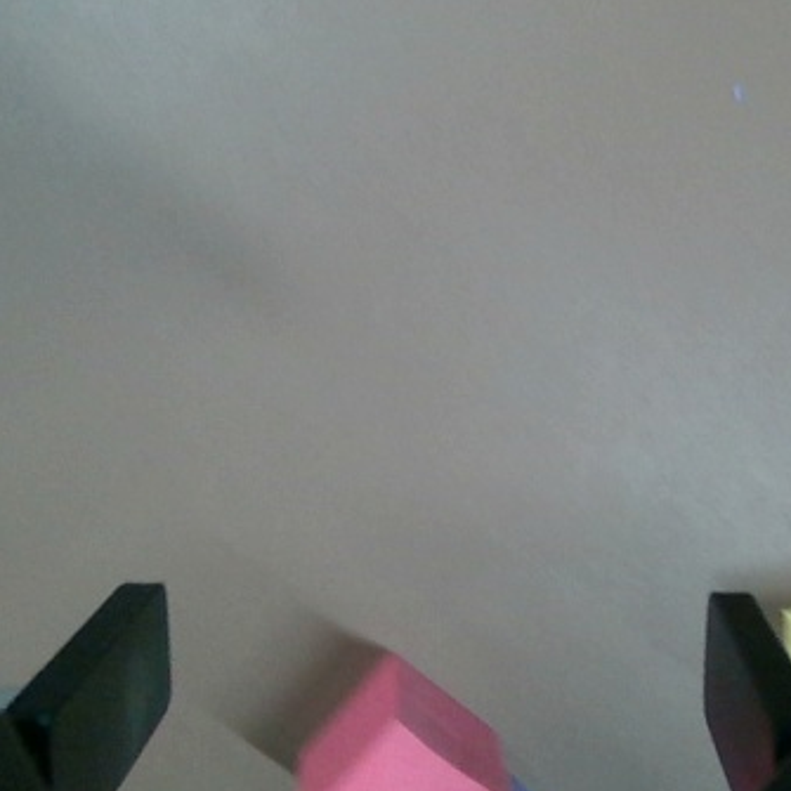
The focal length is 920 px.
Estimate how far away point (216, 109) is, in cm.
37.2
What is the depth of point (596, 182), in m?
0.394
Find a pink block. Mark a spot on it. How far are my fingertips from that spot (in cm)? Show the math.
Where the fingertips would meet: pixel (438, 639), depth ≈ 16.4 cm
Pink block: pixel (402, 773), depth ≈ 33.3 cm
Ahead = object depth - fingertip depth = 33.3 - 16.4 = 16.9 cm
Right of the fingertips ≈ -2.4 cm
Down from the fingertips ≈ 11.3 cm
Distance = √(ahead² + right² + down²) = √(16.9² + (-2.4)² + 11.3²) = 20.5 cm
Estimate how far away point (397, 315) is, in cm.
38.5
